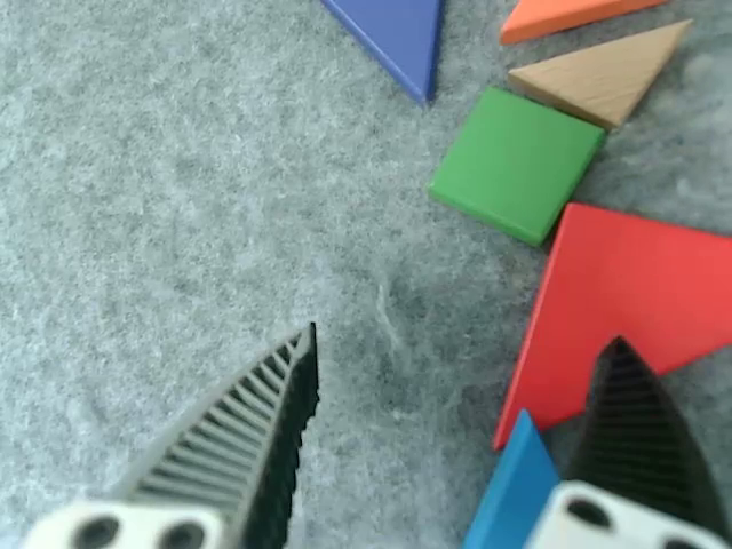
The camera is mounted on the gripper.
Question: Against the green square, is the dark blue triangle seen at (397, 29) positioned right or left in this shot?
Answer: Left.

Question: Which way must the dark blue triangle seen at (397, 29) move to reach the tan triangle seen at (598, 82), left or right?
Answer: Right.

Question: The green square is fixed in place; which horizontal direction should the red triangle seen at (644, 280) be shifted to reach it?
Answer: Left.

